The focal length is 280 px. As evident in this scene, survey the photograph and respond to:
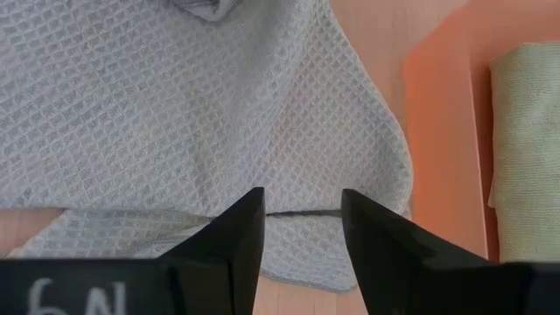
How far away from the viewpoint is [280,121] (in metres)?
0.210

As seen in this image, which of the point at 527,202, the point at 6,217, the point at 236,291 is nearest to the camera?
the point at 236,291

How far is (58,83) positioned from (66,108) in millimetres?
17

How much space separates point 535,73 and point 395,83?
10.9 cm

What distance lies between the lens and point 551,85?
22.4 cm

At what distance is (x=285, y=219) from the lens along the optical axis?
8.21 inches

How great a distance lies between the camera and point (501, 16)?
21.6 centimetres

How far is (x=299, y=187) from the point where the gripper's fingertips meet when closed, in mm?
102

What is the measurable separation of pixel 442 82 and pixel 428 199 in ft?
0.299

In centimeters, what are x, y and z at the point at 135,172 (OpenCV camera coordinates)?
(-9.5, 0.9, 18.5)

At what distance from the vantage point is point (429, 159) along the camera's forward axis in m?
0.223

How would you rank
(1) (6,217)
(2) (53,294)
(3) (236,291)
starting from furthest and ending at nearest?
1. (1) (6,217)
2. (3) (236,291)
3. (2) (53,294)

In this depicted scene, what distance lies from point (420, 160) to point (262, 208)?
0.186 metres

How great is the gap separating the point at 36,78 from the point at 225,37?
4.78 inches

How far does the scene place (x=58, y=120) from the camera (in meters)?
0.176

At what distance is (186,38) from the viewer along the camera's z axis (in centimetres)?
19.7

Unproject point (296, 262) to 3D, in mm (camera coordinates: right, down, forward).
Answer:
(12, 77, 208)

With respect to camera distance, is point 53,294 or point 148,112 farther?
point 148,112

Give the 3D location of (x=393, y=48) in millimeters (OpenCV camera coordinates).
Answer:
(96, -93, 237)

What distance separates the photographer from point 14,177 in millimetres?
169

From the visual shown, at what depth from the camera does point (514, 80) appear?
231mm

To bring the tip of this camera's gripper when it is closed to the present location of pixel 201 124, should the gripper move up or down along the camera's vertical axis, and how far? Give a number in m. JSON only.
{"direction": "up", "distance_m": 0.042}

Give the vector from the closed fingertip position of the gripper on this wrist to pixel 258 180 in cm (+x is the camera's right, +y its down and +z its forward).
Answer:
(-2.6, -0.3, 9.5)

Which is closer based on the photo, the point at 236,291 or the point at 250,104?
the point at 236,291

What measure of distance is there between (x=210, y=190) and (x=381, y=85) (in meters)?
0.160

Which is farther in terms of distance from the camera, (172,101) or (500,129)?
(500,129)

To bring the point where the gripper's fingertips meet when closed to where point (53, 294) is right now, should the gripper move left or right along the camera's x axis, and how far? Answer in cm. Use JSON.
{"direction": "left", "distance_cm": 4.0}
